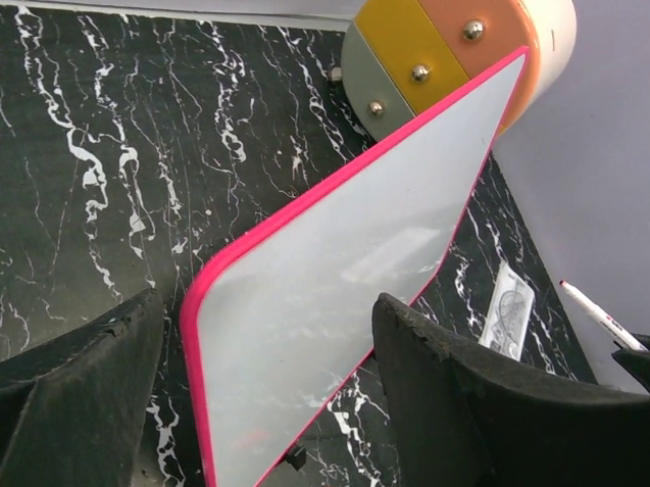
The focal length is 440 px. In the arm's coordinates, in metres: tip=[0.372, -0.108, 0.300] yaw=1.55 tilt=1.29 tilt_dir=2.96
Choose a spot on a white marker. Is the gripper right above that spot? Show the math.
White marker: pixel (628, 341)
Spot straight below the gripper: (212, 322)
Error right in the picture ≈ 0.318 m
Error up in the picture ≈ 0.015 m (measured in the arm's xy plane; from this camera angle, the point appears below the landing spot)
Picture right, in the arm's axes = (cos(yaw), sin(yaw)) = (cos(1.55), sin(1.55)) = (0.021, 1.000)
Picture up, in the arm's axes = (-sin(yaw), cos(yaw)) = (-1.000, 0.021)
Move = error right * picture right + error up * picture up = 0.318 * (0.021, 1.000) + 0.015 * (-1.000, 0.021) = (-0.008, 0.318) m
Goal = tip + move = (0.372, -0.108) + (-0.008, 0.318) = (0.364, 0.210) m
Distance to move = sqrt((-0.008)^2 + 0.318^2) = 0.318 m
Lined up (within 0.02 m)? 0.318 >= 0.02, so no
